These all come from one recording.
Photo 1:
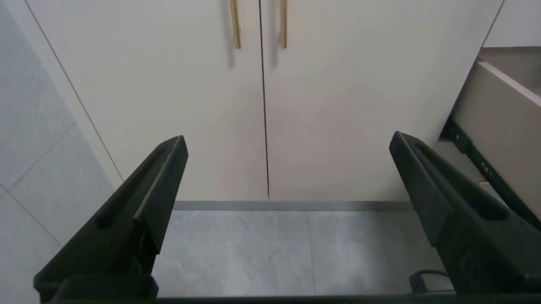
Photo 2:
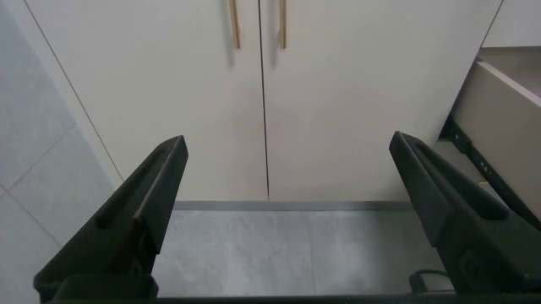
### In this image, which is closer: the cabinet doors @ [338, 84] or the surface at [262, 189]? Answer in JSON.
{"estimate": "cabinet doors @ [338, 84]"}

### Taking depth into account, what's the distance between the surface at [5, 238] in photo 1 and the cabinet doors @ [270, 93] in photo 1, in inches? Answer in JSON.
{"estimate_in": 22}

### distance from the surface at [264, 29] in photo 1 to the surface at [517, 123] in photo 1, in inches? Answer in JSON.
{"estimate_in": 19}

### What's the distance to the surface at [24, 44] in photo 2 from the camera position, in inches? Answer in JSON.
{"estimate_in": 20}

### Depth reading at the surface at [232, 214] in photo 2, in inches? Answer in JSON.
{"estimate_in": 37}

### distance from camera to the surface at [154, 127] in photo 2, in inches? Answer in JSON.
{"estimate_in": 26}

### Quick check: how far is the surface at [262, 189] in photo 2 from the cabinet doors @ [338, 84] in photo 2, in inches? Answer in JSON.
{"estimate_in": 15}

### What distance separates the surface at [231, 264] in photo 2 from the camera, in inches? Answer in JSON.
{"estimate_in": 31}

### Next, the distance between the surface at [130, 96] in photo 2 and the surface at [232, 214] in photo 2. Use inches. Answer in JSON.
{"estimate_in": 20}

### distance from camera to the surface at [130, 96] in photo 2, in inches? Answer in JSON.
{"estimate_in": 23}

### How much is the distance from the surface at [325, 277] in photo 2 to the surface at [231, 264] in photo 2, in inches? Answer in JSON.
{"estimate_in": 11}

